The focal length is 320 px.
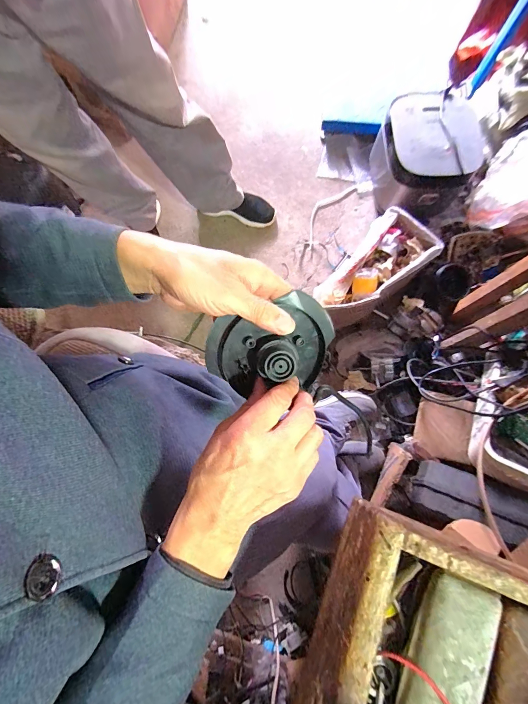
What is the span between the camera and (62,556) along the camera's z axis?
0.195 m

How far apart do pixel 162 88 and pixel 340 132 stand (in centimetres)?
74.3

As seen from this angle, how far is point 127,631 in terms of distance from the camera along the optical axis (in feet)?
0.756

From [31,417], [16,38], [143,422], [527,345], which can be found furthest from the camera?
[527,345]

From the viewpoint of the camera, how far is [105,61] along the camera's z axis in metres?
0.535

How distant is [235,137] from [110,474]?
4.234ft

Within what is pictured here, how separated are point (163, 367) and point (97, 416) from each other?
18.0 cm

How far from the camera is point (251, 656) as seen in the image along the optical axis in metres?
0.756

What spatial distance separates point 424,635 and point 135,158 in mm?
1501

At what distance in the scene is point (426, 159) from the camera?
910 millimetres

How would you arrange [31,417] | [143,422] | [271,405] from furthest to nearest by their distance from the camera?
[143,422] > [271,405] > [31,417]

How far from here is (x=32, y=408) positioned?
0.199m

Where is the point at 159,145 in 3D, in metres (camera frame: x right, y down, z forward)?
(-0.262, -0.517, 0.799)

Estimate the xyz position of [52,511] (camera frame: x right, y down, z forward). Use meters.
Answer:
(-0.129, 0.097, 0.195)

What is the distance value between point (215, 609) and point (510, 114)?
1309 mm

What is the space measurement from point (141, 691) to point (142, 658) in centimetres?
1.9

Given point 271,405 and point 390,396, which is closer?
point 271,405

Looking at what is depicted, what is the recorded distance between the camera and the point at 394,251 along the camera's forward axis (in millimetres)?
910

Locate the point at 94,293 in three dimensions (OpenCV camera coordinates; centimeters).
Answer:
(-15.9, -5.5, 29.9)

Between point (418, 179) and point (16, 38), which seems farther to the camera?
point (418, 179)

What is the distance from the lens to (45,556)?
0.616 ft

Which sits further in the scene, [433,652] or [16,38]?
[16,38]

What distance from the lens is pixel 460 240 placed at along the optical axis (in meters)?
0.971
